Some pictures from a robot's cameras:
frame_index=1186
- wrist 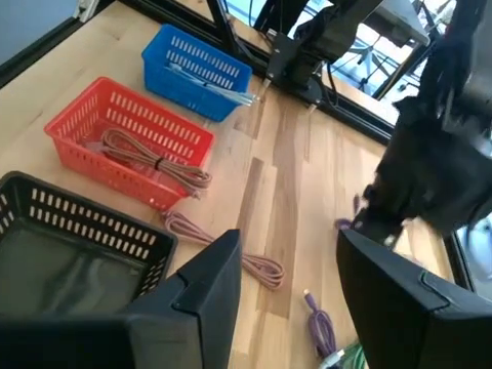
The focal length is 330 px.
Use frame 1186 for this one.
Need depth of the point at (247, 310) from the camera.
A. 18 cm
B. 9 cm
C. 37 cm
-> C. 37 cm
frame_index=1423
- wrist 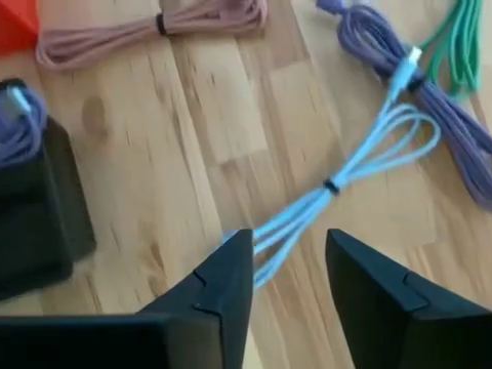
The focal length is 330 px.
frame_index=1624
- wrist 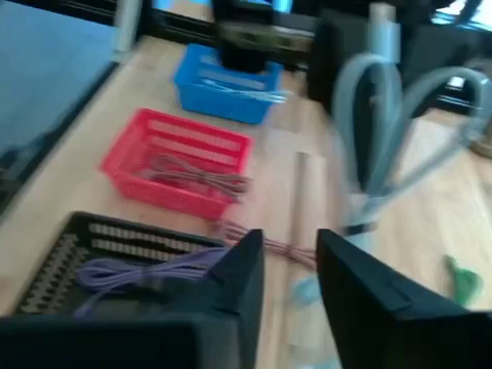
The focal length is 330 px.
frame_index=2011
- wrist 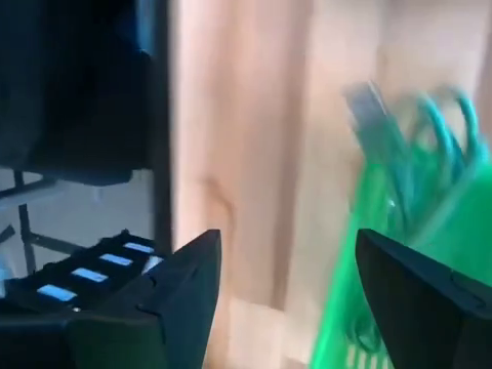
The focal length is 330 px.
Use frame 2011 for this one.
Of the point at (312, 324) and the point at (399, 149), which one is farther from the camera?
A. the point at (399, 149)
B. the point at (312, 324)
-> B. the point at (312, 324)
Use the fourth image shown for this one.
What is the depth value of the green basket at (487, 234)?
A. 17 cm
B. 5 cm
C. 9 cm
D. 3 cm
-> A. 17 cm
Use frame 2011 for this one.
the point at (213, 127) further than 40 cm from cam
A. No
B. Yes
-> A. No
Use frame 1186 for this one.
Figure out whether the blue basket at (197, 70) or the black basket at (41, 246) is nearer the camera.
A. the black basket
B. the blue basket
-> A. the black basket
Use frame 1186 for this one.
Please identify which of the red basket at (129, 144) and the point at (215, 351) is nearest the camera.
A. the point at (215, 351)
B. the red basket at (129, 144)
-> A. the point at (215, 351)
